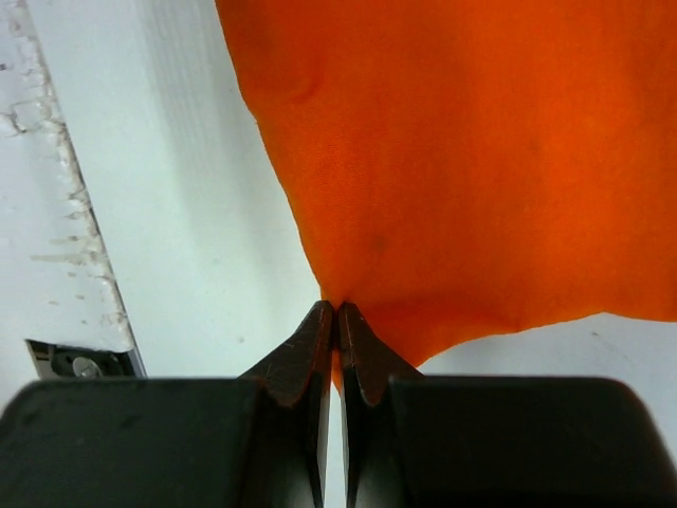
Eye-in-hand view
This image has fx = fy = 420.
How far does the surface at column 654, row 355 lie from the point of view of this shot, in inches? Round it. The surface at column 654, row 355 sits about 7 inches away.
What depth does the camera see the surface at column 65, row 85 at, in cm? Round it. The depth is 24 centimeters.
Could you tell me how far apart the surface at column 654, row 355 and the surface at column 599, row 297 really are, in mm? That's roughly 64 millimeters.
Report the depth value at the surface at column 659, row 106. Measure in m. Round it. Depth: 0.14 meters.
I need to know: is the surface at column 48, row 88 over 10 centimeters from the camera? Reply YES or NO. YES.
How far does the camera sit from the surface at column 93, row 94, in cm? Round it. Around 24 centimeters.
